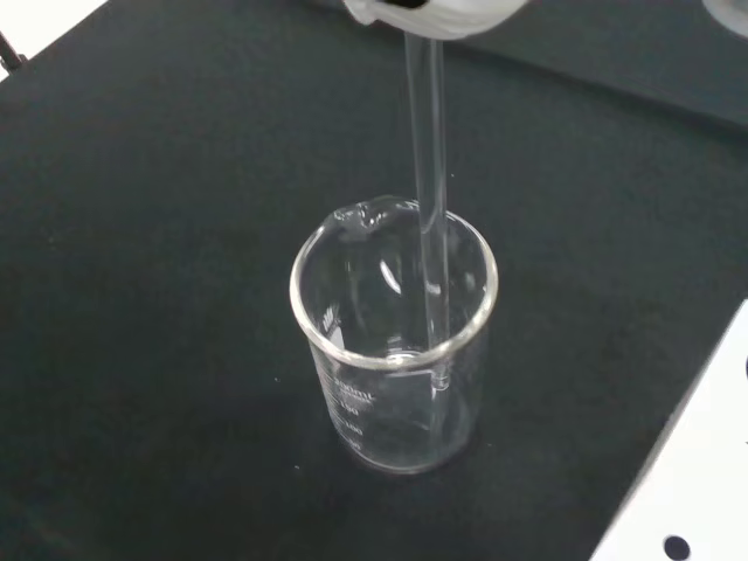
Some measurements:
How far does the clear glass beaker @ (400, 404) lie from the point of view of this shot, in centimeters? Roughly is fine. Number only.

24

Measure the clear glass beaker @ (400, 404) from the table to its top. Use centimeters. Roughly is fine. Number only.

10

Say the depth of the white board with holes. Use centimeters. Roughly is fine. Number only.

28

